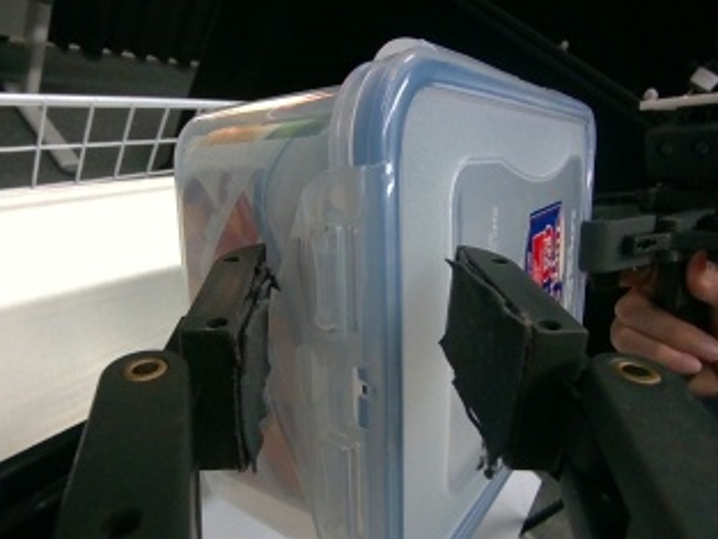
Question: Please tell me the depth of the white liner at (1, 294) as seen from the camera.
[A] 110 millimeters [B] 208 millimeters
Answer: [B] 208 millimeters

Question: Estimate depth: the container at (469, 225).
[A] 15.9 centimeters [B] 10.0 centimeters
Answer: [A] 15.9 centimeters

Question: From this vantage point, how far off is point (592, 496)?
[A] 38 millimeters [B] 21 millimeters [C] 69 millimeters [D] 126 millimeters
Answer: [C] 69 millimeters

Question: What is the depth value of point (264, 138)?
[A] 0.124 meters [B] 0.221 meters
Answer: [A] 0.124 meters

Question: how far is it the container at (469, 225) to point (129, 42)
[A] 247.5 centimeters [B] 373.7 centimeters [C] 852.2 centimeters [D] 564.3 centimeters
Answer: [A] 247.5 centimeters

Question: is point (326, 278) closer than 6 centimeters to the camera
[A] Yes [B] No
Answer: [B] No

